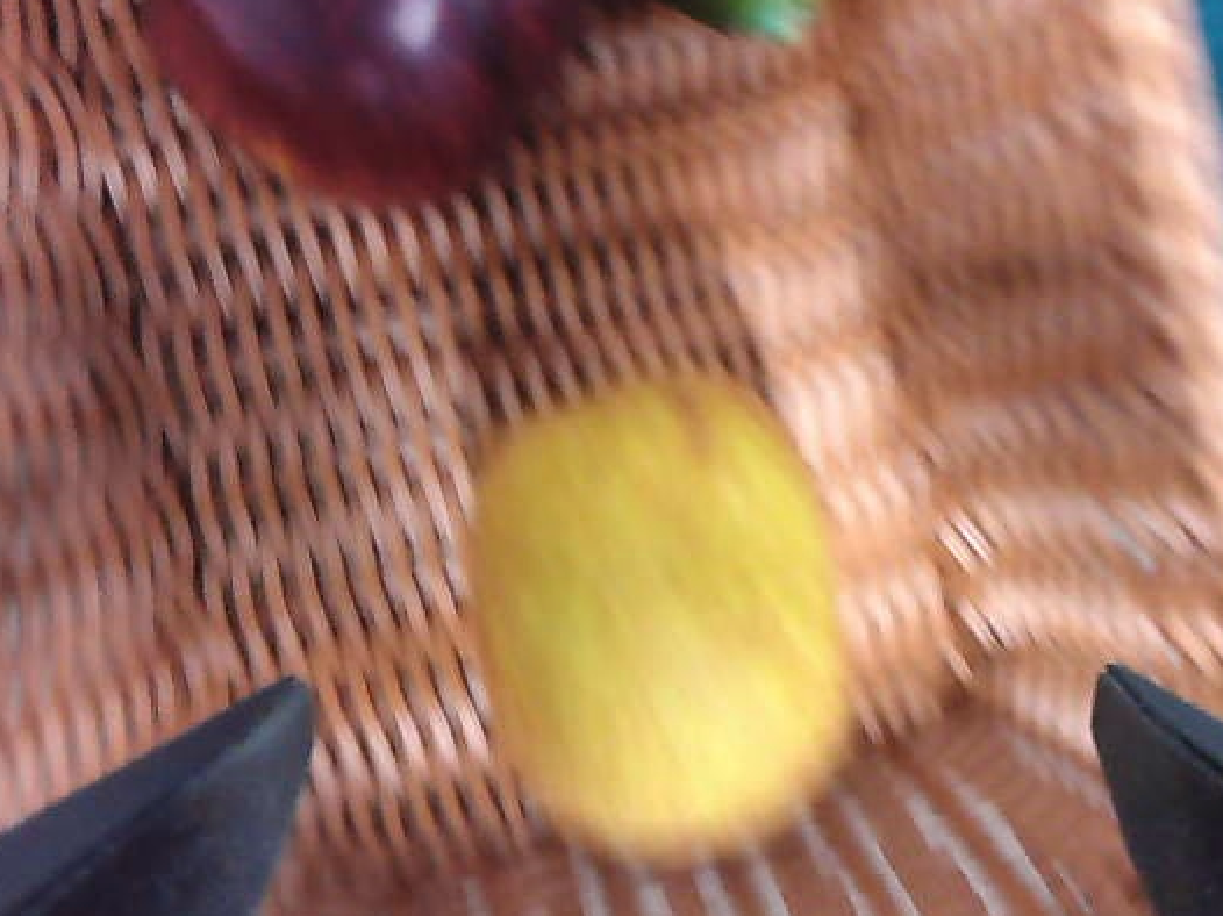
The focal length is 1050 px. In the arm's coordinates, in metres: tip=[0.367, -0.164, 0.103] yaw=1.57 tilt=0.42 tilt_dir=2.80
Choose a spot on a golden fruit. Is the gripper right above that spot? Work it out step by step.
Golden fruit: pixel (656, 612)
Going straight down, the gripper lands at: (692, 668)
Gap right in the image ≈ -0.005 m
Gap up in the image ≈ 0.008 m
Image right, in the arm's axes = (cos(yaw), sin(yaw)) = (cos(1.57), sin(1.57)) = (0.001, 1.000)
Image up, in the arm's axes = (-sin(yaw), cos(yaw)) = (-1.000, 0.001)
Move = gap right × image right + gap up × image up = -0.005 × (0.001, 1.000) + 0.008 × (-1.000, 0.001) = (-0.008, -0.005) m
New position = tip + move = (0.367, -0.164) + (-0.008, -0.005) = (0.359, -0.169) m
Distance to move = √((-0.008)² + (-0.005)²) = 0.009 m
Lined up (within 0.02 m)? 0.009 < 0.02, so yes
